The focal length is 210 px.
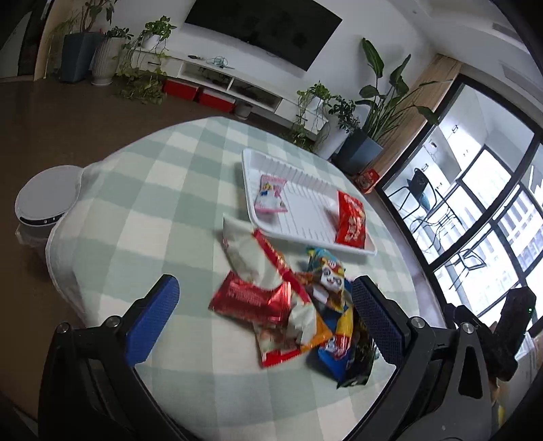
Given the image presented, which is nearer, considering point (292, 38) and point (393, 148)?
point (292, 38)

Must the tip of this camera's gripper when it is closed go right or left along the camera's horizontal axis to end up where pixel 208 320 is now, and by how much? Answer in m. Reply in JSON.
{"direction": "left", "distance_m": 0.055}

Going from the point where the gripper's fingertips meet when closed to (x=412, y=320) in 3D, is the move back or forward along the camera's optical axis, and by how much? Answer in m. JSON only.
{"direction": "back", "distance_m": 0.071}

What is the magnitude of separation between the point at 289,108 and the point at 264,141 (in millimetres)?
1785

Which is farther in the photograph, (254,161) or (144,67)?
(144,67)

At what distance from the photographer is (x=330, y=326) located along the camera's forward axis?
0.233 metres

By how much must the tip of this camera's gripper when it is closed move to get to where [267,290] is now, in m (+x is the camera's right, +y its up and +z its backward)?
(0.003, -0.043, -0.085)

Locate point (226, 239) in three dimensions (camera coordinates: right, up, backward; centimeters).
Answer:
(-4.9, -2.8, -26.3)

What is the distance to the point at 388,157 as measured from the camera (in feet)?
7.973

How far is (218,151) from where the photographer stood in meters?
0.405

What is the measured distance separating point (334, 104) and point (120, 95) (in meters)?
2.333

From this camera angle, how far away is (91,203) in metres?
0.192

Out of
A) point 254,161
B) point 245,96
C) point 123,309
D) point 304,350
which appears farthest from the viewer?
point 245,96

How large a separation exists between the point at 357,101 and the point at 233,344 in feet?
9.300

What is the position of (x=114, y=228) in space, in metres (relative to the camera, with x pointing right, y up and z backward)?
(-0.168, -0.011, -0.191)

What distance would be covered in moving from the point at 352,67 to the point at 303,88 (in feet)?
2.280

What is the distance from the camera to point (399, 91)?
1.907m

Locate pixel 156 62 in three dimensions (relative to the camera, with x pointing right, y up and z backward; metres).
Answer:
(-1.038, 1.492, -1.392)

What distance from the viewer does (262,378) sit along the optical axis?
163 millimetres

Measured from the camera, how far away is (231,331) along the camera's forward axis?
18.7 cm

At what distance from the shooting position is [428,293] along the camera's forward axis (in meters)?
1.765

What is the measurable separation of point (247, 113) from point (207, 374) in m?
2.354

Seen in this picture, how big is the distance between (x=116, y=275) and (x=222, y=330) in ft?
0.388

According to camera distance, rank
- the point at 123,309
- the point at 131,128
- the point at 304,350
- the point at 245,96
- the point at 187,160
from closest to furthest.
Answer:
the point at 123,309 → the point at 304,350 → the point at 187,160 → the point at 131,128 → the point at 245,96

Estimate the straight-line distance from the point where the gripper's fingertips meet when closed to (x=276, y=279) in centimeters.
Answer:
10.8

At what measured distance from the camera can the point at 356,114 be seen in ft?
7.445

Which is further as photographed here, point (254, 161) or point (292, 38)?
point (292, 38)
